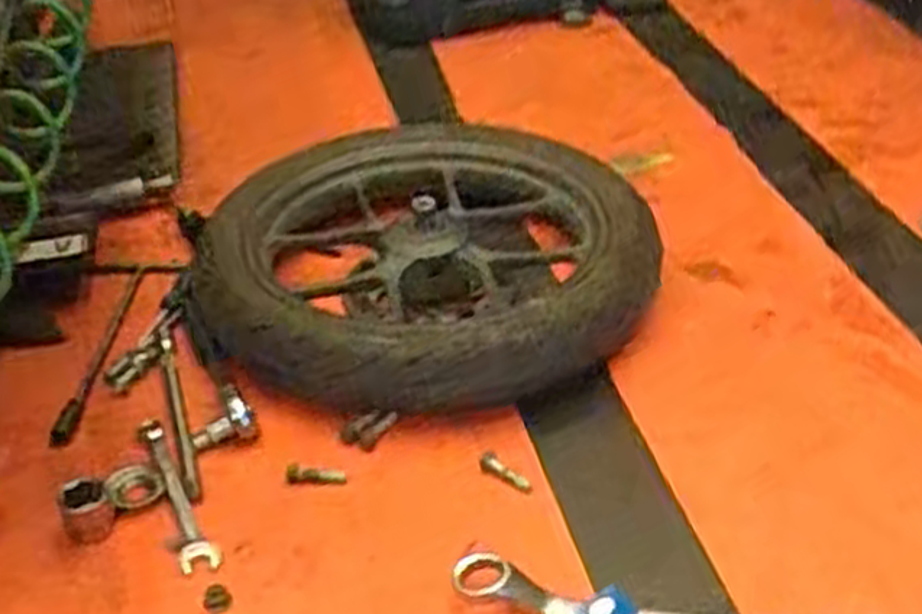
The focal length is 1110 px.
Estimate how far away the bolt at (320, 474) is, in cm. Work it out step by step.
Opposite edges: (284, 475), (347, 475)
Real size ~ 5.5 cm
Size in the image = 347 - 284 = 63 px
Distance from the camera = focal length * real size / size in the image = 1110 * 5.5 / 63 = 96.9 cm
